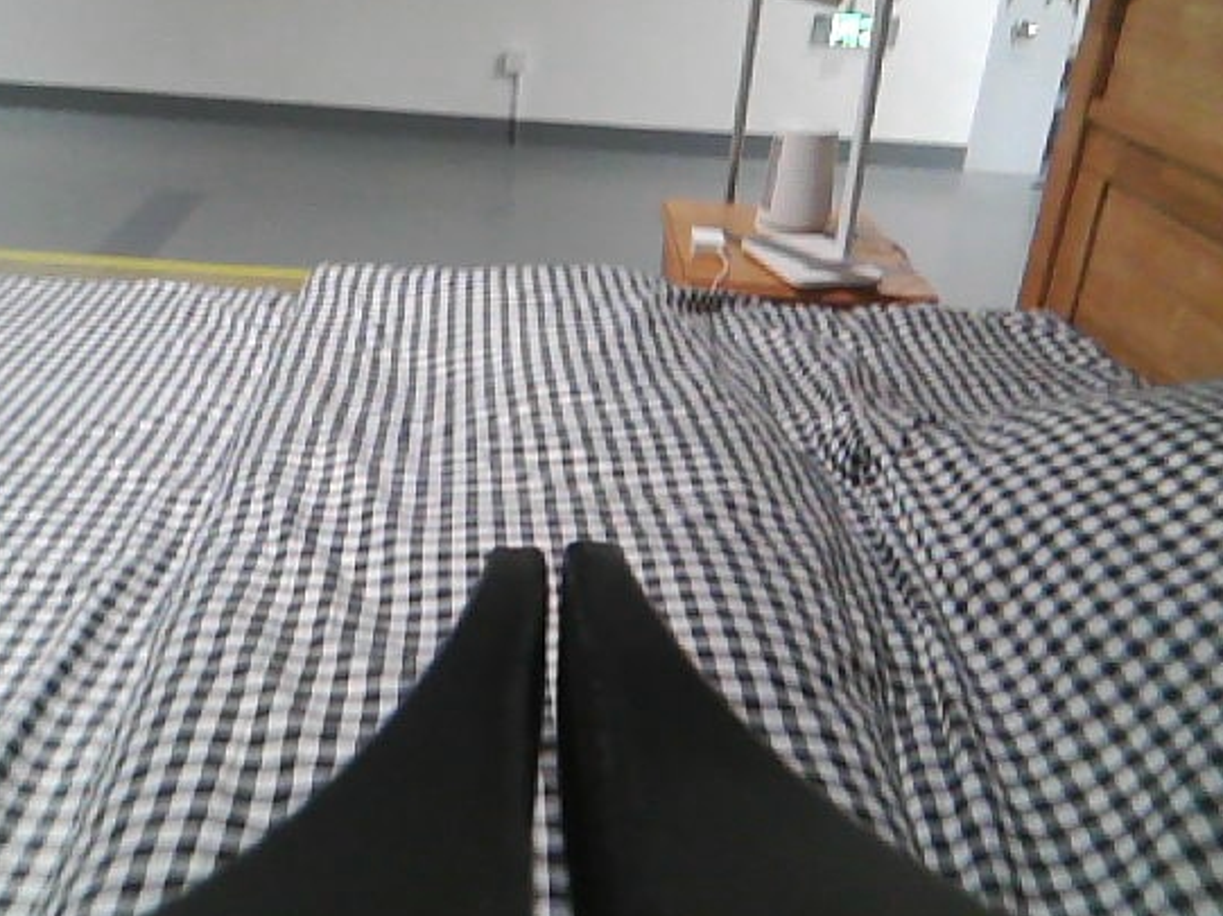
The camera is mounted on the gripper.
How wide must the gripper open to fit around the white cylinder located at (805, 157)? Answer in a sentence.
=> To fit around the white cylinder located at (805, 157), the fingers should spread 0.11 m.
